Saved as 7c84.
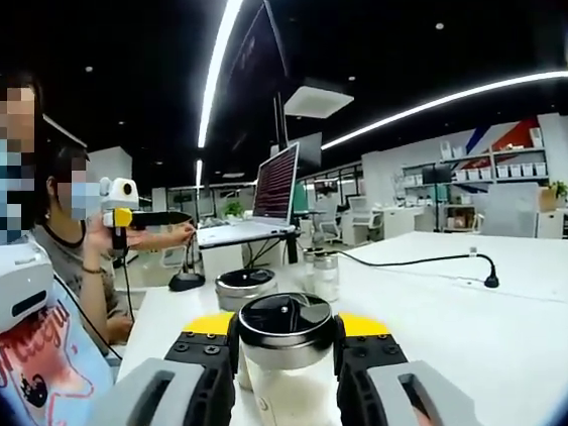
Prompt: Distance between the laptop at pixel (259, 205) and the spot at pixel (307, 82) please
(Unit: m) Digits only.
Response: 2.54

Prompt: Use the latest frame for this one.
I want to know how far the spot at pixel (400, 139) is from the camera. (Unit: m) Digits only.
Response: 4.70

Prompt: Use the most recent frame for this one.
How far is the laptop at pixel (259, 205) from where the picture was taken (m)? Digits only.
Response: 0.82

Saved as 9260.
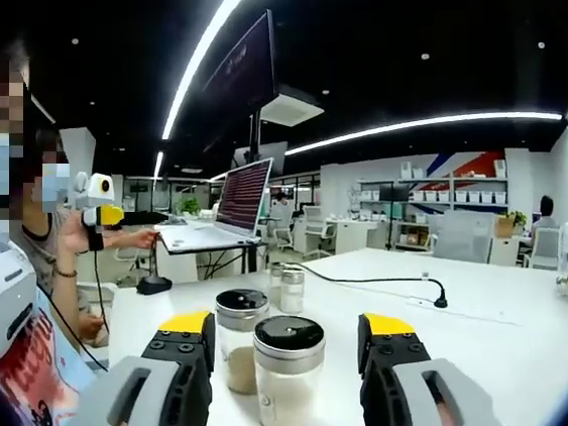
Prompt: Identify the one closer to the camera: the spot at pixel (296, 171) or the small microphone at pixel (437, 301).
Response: small microphone at pixel (437, 301)

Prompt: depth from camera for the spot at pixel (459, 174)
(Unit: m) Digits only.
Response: 3.59

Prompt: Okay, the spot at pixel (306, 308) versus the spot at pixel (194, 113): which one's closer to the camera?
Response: spot at pixel (306, 308)

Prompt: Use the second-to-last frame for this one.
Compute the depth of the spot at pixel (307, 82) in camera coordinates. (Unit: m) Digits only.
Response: 2.57

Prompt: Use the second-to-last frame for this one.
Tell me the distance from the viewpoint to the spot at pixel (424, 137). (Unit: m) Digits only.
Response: 4.26

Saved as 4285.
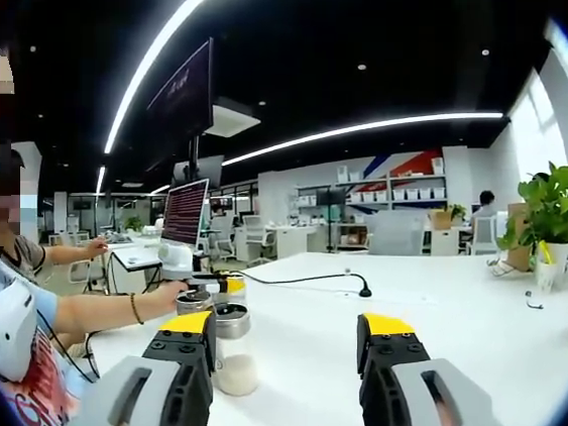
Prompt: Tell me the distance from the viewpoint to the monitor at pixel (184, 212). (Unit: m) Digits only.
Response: 0.74

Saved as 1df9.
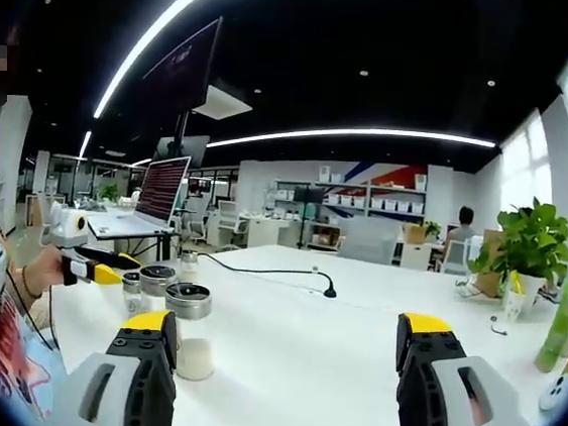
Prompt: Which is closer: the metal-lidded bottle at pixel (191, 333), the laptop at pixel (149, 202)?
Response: metal-lidded bottle

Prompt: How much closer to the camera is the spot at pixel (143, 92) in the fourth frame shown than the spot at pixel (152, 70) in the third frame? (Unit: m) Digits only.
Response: 0.98

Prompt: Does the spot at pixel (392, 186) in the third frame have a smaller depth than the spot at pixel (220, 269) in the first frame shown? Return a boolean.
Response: false

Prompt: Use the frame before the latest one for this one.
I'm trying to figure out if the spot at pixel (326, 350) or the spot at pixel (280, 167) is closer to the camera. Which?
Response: spot at pixel (326, 350)

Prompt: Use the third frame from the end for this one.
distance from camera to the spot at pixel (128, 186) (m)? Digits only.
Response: 4.26

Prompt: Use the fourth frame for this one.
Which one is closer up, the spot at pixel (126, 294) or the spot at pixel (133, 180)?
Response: spot at pixel (126, 294)

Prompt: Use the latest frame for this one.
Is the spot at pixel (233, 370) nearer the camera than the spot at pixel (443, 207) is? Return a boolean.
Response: true

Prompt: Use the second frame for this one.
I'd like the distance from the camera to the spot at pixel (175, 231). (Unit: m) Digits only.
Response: 0.68

